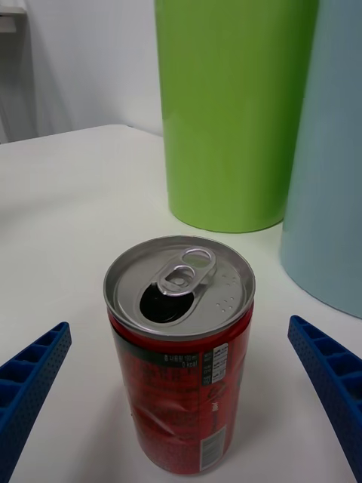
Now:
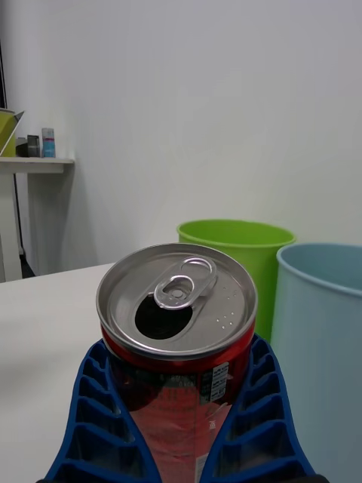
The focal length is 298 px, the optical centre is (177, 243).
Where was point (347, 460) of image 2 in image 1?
out of view
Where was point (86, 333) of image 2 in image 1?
[56, 189]
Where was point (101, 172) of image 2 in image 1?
[59, 13]
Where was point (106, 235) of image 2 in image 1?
[81, 104]
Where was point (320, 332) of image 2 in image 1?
out of view
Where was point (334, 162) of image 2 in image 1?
out of view
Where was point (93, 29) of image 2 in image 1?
out of view
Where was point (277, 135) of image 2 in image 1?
out of view
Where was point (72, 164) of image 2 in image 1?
[24, 16]
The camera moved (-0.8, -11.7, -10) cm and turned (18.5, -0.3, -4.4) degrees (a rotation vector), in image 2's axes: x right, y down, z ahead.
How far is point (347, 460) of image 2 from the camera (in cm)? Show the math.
Match in image 1: out of view, so can't triangulate
Depth by eye ≈ 26.1 cm
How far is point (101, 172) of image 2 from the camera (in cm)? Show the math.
Match in image 1: (59, 13)
Lens distortion: too large to triangulate
Depth by eye ≈ 112.8 cm
